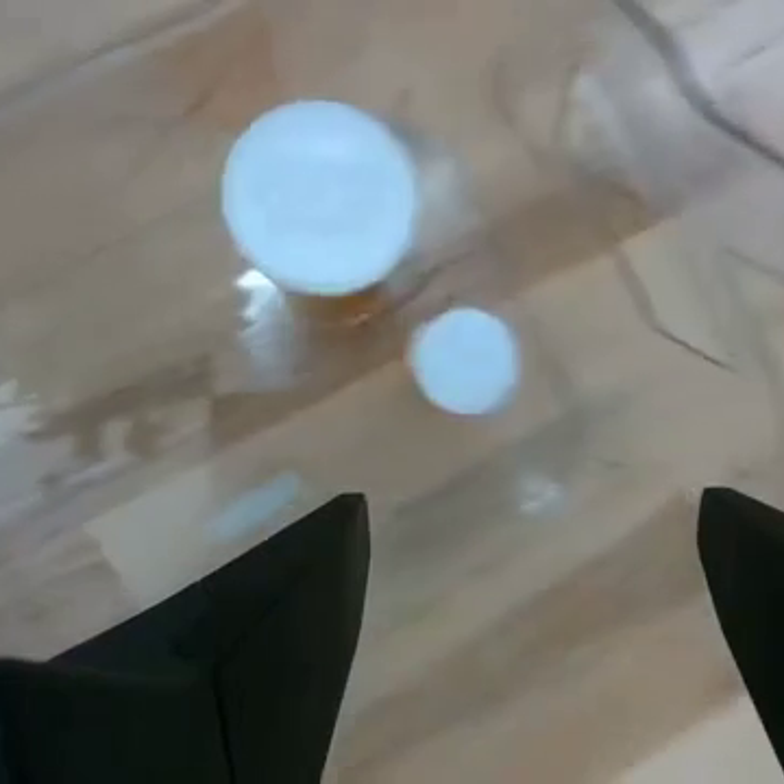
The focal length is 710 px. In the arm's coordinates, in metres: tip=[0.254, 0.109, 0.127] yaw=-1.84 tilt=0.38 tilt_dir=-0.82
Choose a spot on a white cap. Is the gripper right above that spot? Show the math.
White cap: at (321, 170)
Going straight down, the gripper lands at: (415, 445)
Offset right in the picture ≈ -0.031 m
Offset up in the picture ≈ 0.070 m
Picture right, in the arm's axes = (cos(yaw), sin(yaw)) = (cos(-1.84), sin(-1.84)) = (-0.266, -0.964)
Picture up, in the arm's axes = (-sin(yaw), cos(yaw)) = (0.964, -0.266)
Move = offset right × picture right + offset up × picture up = -0.031 × (-0.266, -0.964) + 0.070 × (0.964, -0.266) = (0.076, 0.011) m
New position = tip + move = (0.254, 0.109) + (0.076, 0.011) = (0.330, 0.120) m
Length of the move = √(0.076² + 0.011²) = 0.077 m
Lined up (within 0.02 m)? 0.077 ≥ 0.02, so no
